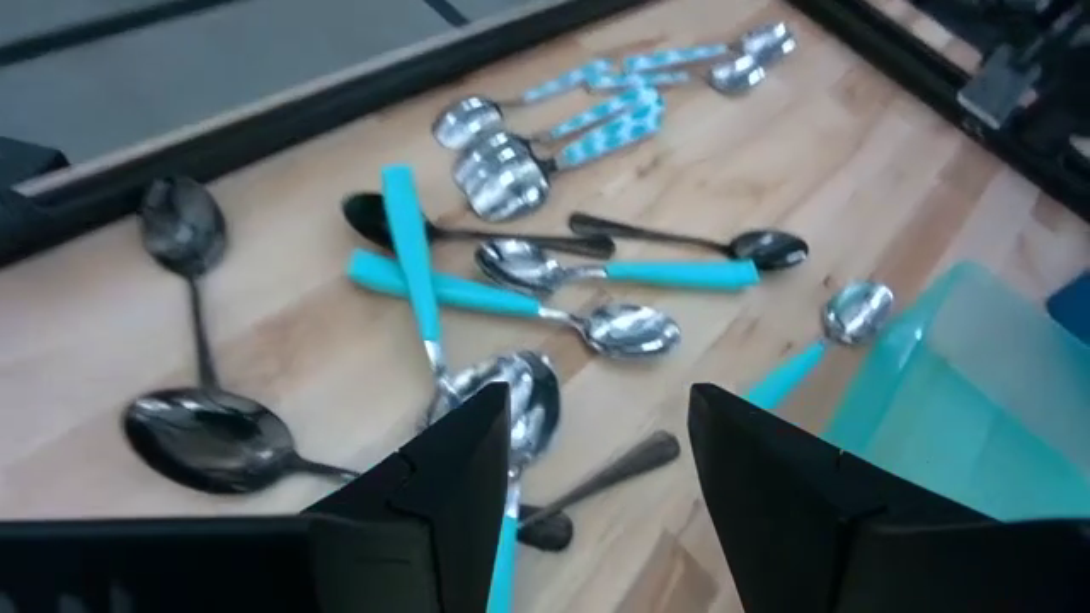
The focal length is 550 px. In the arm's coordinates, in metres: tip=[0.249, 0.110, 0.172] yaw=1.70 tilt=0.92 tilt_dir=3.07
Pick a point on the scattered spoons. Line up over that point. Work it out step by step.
Scattered spoons: at (545, 271)
Going straight down, the gripper lands at: (474, 545)
Gap right in the image: about 0.030 m
Gap up in the image: about 0.153 m
Image right, in the arm's axes = (cos(yaw), sin(yaw)) = (cos(1.70), sin(1.70)) = (-0.129, 0.992)
Image up, in the arm's axes = (-sin(yaw), cos(yaw)) = (-0.992, -0.129)
Move = gap right * image right + gap up * image up = 0.030 * (-0.129, 0.992) + 0.153 * (-0.992, -0.129) = (-0.156, 0.010) m
Goal = tip + move = (0.249, 0.110) + (-0.156, 0.010) = (0.093, 0.120) m
Distance to move = sqrt((-0.156)^2 + 0.010^2) = 0.156 m
Lined up to begin with (within 0.02 m)? 0.156 >= 0.02, so no
